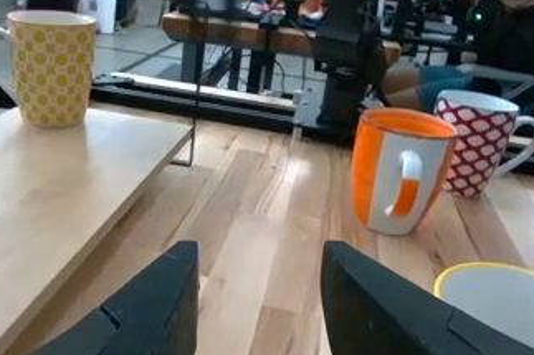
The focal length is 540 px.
Question: Which way does the orange-patterned mug seen at (404, 137) travel if it's shoved inward, toward the photo's middle, left or right?
Answer: Left.

Question: Want the orange-patterned mug seen at (404, 137) farther from the image centre? Push it from which side, left or right?
Answer: Left.

Question: To drag a selection box from the center of the orange-patterned mug seen at (404, 137) to the center of the yellow mug seen at (52, 37) in top-origin pixel coordinates, would the y displacement be negative or positive?
Answer: Negative.

Question: If you read the image row by row starting at the top edge, which of the yellow mug seen at (52, 37) or the orange-patterned mug seen at (404, 137) comes up first?
Answer: The yellow mug.

